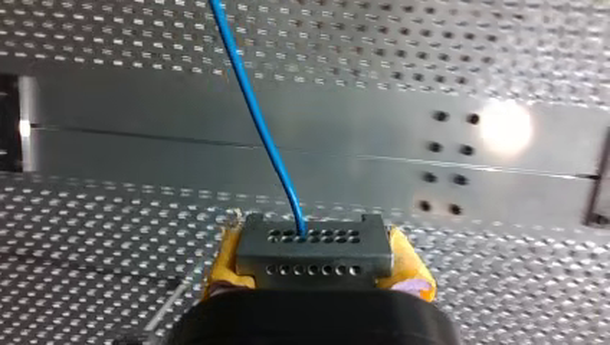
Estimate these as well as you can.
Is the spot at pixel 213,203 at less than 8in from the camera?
no
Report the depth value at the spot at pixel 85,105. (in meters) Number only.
0.438
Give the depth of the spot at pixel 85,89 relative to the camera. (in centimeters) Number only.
43.5
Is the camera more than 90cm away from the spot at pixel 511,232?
no
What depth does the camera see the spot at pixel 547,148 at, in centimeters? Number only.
41.6
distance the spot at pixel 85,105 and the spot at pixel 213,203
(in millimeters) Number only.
160
